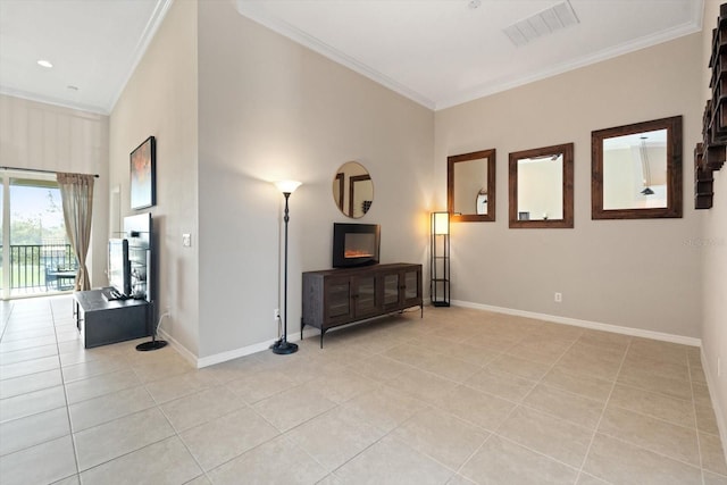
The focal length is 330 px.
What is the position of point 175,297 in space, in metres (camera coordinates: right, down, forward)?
(-1.84, 0.53, 3.23)

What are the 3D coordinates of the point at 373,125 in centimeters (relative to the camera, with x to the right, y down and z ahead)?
(13, -157, 445)

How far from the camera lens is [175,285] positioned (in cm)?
322

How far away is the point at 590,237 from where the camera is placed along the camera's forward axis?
13.1 feet

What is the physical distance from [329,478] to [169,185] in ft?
9.99

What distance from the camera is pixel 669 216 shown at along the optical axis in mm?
3488

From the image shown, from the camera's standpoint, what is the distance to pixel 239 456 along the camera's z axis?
5.53ft

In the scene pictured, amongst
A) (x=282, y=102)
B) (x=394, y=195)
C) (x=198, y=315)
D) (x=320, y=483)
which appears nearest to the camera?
(x=320, y=483)

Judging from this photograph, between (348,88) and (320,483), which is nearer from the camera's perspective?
(320,483)

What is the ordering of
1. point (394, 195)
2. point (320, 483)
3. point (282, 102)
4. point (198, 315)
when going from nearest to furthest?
point (320, 483) → point (198, 315) → point (282, 102) → point (394, 195)

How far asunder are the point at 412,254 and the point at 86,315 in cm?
399

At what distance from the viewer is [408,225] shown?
504 centimetres

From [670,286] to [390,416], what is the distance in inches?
137

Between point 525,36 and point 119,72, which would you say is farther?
point 119,72

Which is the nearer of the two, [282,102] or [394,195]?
[282,102]

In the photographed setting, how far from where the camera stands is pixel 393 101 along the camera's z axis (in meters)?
4.77

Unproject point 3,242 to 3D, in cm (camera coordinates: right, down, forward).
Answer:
(-590, 0, 543)

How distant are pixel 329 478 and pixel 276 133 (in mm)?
2940

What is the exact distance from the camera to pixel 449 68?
14.2 ft

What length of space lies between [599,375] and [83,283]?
745 centimetres

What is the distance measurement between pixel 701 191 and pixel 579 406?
1897 millimetres

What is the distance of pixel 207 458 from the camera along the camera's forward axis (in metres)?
1.67

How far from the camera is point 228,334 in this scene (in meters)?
3.00
